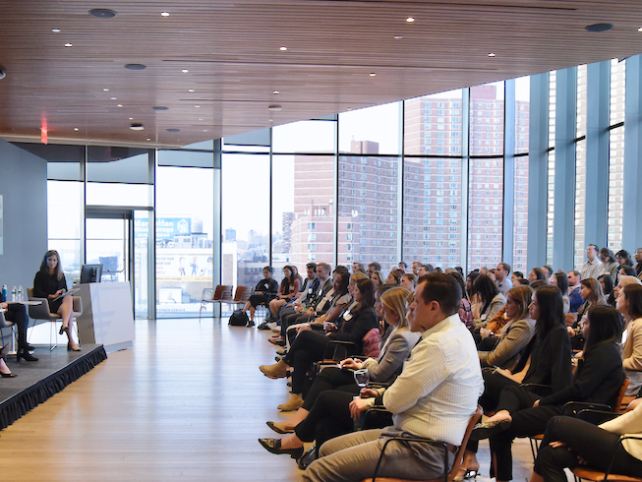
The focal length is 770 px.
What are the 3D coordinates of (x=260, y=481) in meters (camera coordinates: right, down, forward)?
(-0.39, 1.54, 4.80)

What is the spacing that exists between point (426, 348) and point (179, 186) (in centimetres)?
1440

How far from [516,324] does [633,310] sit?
79 centimetres

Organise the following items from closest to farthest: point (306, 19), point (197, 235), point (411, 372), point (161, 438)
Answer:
point (411, 372) → point (161, 438) → point (306, 19) → point (197, 235)

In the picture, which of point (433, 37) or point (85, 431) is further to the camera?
point (433, 37)

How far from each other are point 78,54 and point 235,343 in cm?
580

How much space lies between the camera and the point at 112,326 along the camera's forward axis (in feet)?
38.3

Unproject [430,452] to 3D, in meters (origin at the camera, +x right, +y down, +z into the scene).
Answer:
(0.47, 0.92, 3.28)

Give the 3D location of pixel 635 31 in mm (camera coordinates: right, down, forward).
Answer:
(3074, -2029, 7824)

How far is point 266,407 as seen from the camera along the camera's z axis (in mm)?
7169

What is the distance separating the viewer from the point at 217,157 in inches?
680

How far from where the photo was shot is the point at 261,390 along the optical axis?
321 inches

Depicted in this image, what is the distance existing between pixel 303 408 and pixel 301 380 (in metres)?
1.34

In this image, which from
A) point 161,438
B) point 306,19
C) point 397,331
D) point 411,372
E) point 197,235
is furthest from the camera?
point 197,235

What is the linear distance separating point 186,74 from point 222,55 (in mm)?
1026

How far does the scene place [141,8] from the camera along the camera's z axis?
6.70m

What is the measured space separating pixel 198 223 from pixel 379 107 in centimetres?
490

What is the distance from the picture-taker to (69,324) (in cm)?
1045

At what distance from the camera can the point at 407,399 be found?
3.32m

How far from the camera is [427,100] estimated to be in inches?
703

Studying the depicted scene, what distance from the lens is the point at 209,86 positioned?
33.1 feet

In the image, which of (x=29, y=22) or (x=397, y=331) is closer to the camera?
(x=397, y=331)
